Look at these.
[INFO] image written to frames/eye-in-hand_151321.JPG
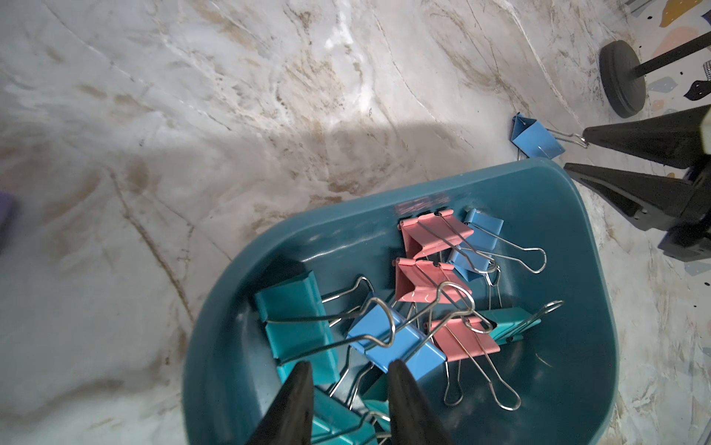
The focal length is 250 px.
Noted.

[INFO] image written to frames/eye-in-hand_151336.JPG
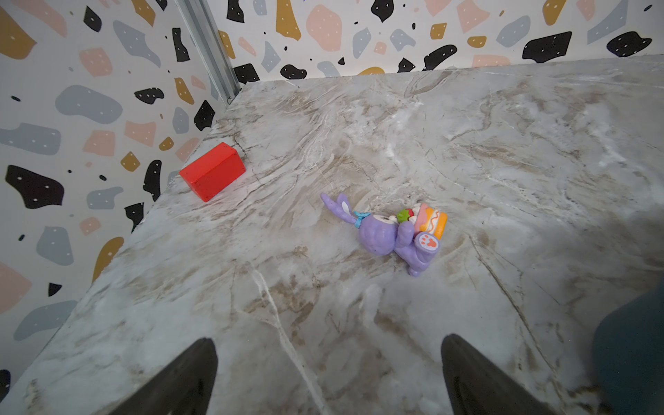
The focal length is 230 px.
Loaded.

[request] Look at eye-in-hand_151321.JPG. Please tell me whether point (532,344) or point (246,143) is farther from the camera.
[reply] Point (532,344), I'd say.
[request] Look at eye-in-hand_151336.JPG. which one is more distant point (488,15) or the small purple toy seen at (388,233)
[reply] point (488,15)
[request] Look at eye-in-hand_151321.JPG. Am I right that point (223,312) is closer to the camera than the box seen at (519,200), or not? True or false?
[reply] True
